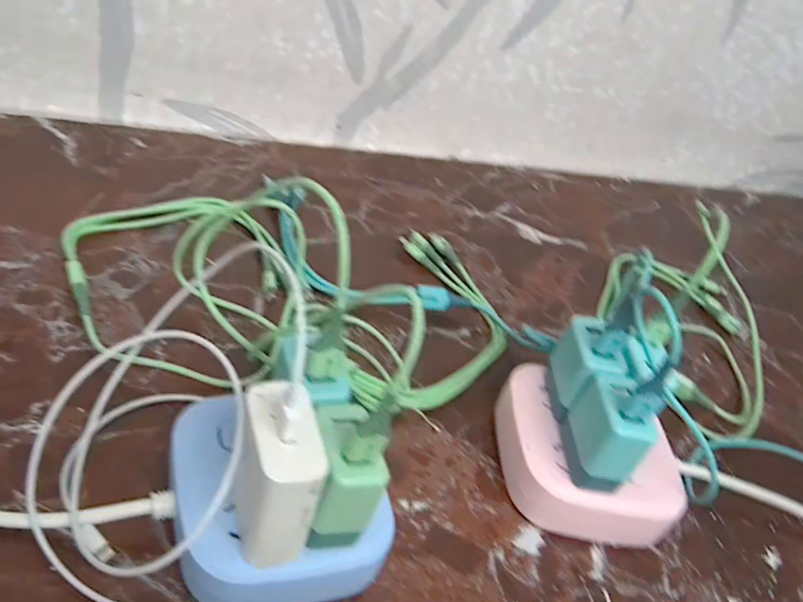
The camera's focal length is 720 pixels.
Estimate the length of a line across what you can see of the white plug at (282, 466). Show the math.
True span ~ 7.6 cm
Edges: (274, 566), (289, 382)
Span in the image = sqrt((289 - 274)**2 + (566 - 382)**2) = 185 px
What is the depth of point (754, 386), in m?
0.54
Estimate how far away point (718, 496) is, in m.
0.45
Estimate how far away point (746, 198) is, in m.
0.77
